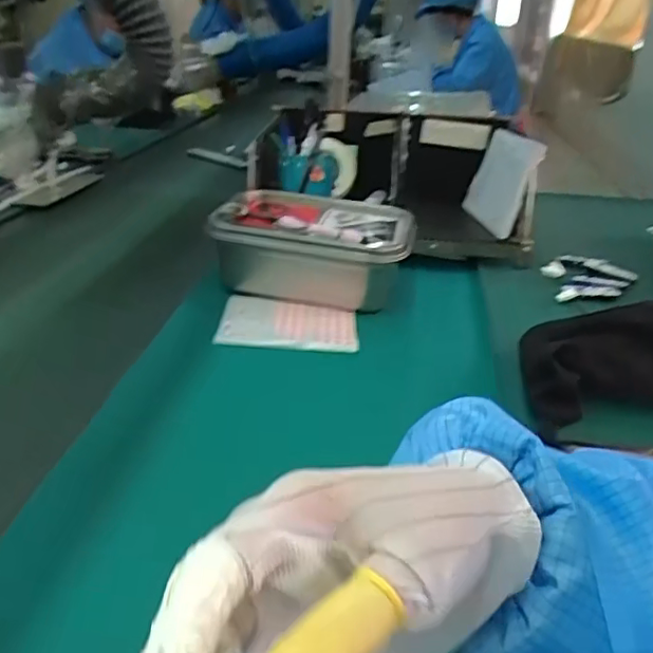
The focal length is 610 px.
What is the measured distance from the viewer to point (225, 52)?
8.834ft

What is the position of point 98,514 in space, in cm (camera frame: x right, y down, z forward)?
(-18.7, 15.4, 49.9)

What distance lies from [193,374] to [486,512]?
47.8cm

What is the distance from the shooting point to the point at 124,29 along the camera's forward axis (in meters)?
1.227

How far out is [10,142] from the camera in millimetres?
1254

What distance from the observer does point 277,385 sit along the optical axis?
66.2cm

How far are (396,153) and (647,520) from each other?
0.857 metres

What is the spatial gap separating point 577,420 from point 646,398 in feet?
0.221

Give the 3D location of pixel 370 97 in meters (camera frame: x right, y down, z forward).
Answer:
(0.122, -0.636, 1.691)

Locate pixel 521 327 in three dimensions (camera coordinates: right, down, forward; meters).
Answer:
(0.230, 0.001, 0.718)

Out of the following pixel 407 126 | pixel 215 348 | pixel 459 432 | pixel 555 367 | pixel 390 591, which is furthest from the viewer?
pixel 407 126

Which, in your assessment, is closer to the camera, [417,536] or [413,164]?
[417,536]

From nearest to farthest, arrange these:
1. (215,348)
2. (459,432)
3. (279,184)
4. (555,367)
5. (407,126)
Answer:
(459,432), (555,367), (215,348), (279,184), (407,126)

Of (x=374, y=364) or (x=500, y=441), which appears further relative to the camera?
(x=374, y=364)

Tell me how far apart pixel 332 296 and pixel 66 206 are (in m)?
0.691

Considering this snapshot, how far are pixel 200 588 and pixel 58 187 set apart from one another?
120.1cm

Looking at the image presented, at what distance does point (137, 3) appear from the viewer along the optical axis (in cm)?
112.9

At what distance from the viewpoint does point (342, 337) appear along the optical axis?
28.64 inches

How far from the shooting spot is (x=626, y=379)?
0.542 metres

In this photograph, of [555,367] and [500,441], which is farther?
[555,367]

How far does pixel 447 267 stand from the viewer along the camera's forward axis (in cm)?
88.0

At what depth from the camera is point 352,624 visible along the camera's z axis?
165 mm

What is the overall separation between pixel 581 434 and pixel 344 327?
0.298 m
